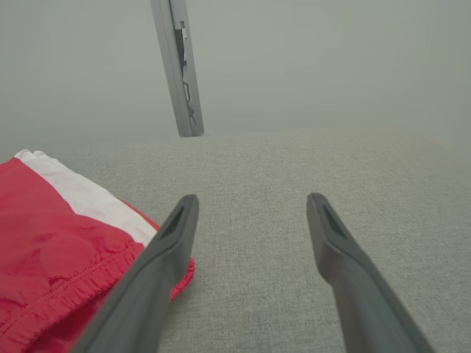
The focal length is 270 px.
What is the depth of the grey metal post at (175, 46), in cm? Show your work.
Physical size: about 7.0 cm
Edge pixels: (160, 49), (191, 44)
Size in pixels = sqrt((191 - 160)^2 + (49 - 44)^2) = 31 px
Distance = focal length * physical size / size in pixels = 270 * 7.0 / 31 = 61.0 cm
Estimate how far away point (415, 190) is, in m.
0.273
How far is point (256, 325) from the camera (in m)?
0.159
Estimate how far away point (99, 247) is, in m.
0.169
